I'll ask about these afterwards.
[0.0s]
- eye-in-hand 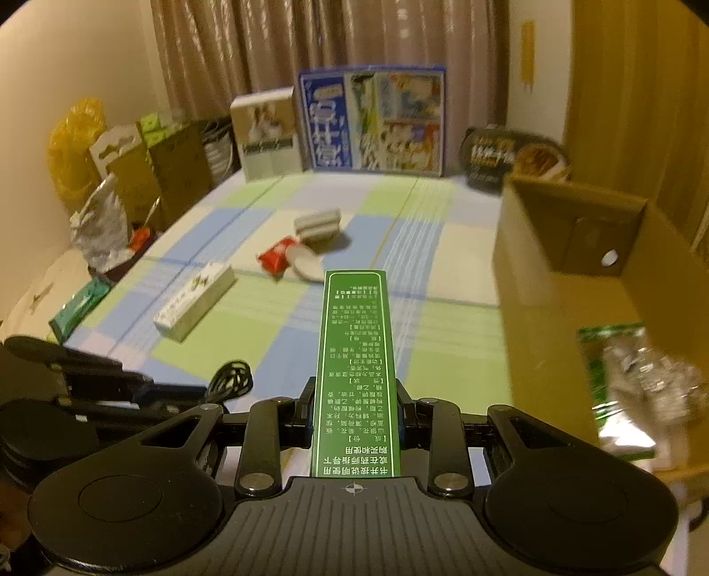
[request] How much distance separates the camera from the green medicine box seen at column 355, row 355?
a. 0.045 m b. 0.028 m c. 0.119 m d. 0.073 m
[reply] c
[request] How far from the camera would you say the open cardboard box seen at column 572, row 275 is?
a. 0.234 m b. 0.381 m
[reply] b
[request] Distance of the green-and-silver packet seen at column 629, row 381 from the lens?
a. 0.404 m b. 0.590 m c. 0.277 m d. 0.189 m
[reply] d
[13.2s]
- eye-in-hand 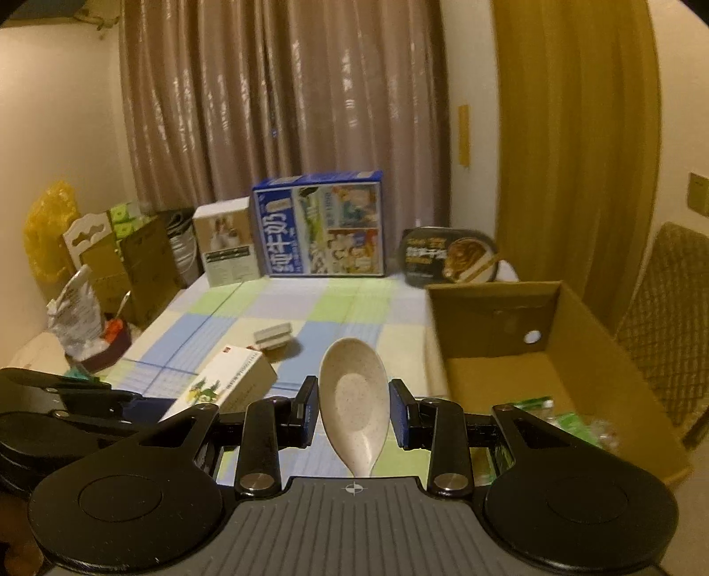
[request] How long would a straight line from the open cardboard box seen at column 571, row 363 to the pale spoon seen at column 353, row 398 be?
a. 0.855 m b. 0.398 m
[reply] b
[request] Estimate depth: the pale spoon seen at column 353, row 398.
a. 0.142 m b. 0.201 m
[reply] a
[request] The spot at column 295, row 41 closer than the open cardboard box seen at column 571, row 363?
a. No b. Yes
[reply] a
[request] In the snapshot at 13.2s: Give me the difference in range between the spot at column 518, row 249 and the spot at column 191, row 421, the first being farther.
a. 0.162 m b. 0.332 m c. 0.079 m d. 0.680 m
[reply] d
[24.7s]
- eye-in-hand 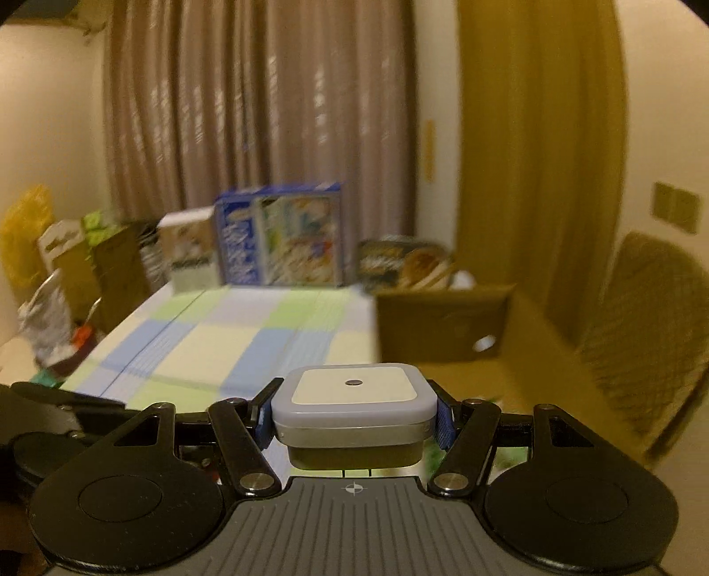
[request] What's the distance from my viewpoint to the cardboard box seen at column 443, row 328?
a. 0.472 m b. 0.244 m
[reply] a
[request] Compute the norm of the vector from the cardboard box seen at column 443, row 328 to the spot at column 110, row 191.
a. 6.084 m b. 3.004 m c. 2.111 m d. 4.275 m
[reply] c
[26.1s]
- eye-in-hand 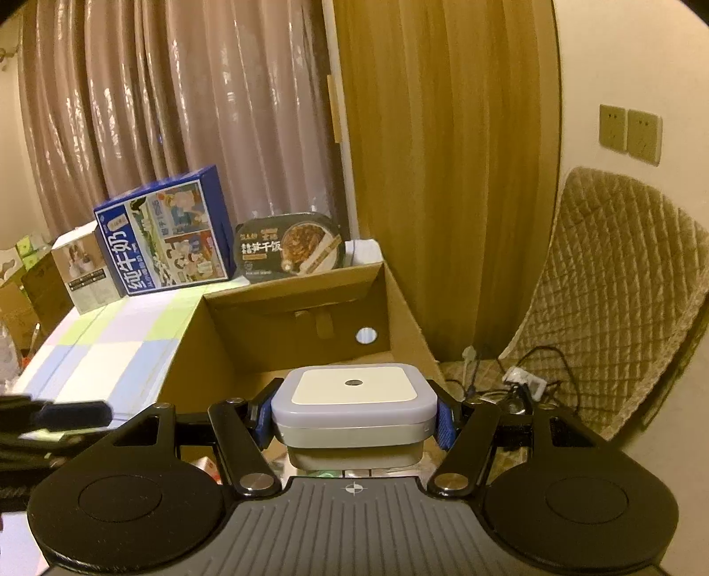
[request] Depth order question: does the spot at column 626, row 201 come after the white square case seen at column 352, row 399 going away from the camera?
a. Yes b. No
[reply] a
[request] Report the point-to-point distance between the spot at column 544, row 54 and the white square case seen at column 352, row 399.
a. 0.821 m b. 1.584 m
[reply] a
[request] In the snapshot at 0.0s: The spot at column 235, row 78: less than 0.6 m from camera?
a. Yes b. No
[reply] b
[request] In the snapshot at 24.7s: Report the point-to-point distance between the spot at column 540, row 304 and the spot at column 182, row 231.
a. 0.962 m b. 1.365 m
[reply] a
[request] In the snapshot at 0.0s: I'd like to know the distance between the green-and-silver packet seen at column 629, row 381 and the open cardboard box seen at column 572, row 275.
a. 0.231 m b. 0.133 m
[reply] a
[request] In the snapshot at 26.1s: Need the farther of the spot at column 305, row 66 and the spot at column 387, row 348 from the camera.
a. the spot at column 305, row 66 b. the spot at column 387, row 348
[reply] a
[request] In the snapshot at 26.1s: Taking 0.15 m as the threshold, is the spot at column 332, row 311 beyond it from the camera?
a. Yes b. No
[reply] a
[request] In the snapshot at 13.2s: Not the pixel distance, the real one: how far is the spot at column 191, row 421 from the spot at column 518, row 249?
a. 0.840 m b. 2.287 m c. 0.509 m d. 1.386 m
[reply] a
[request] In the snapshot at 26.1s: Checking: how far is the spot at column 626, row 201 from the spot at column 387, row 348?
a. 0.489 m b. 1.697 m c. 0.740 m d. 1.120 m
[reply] a
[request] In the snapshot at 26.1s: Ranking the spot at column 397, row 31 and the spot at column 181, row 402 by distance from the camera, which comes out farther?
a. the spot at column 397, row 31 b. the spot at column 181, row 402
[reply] a
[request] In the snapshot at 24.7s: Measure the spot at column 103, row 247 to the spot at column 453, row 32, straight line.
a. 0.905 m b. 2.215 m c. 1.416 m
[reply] c
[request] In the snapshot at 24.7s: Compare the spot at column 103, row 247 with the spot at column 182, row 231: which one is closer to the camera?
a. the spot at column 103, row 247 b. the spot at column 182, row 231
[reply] b
